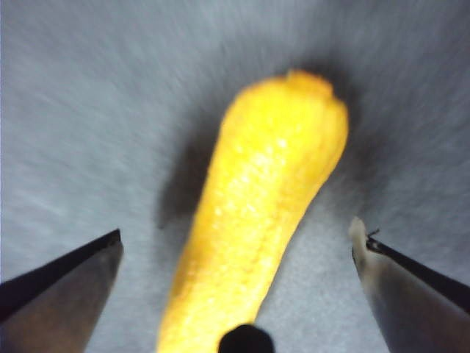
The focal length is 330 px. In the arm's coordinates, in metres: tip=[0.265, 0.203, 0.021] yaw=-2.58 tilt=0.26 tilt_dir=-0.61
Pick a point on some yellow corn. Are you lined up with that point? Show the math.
Yellow corn: at (257, 221)
Going straight down, the gripper lands at: (240, 239)
Error right in the picture: about 0.008 m
Error up in the picture: about 0.010 m
Picture right, in the arm's axes = (cos(yaw), sin(yaw)) = (cos(-2.58), sin(-2.58)) = (-0.846, -0.533)
Picture up, in the arm's axes = (-sin(yaw), cos(yaw)) = (0.533, -0.846)
Move = error right * picture right + error up * picture up = 0.008 * (-0.846, -0.533) + 0.010 * (0.533, -0.846) = (-0.001, -0.013) m
Goal = tip + move = (0.265, 0.203) + (-0.001, -0.013) = (0.264, 0.190) m
Length of the move = sqrt((-0.001)^2 + (-0.013)^2) = 0.013 m
Lined up (within 0.02 m)? 0.013 < 0.02, so yes
